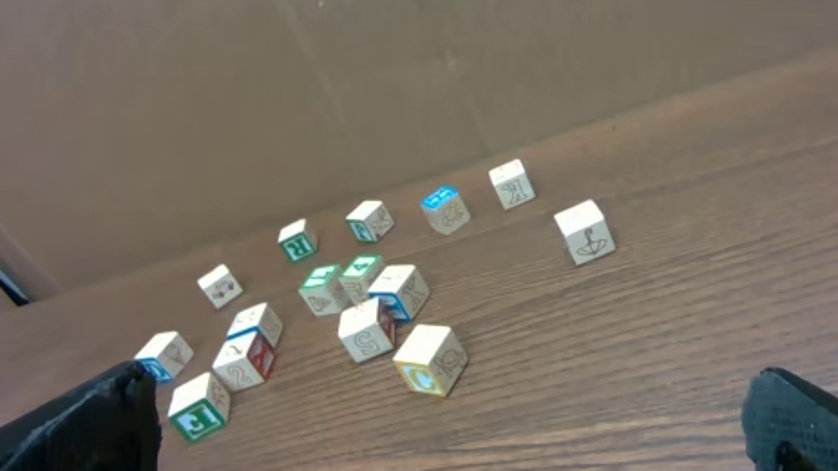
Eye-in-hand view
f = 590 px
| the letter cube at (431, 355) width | 39 millimetres |
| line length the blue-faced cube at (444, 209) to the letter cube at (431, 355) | 192 millimetres |
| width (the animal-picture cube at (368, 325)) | 39 millimetres |
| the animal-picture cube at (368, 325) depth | 414 millimetres |
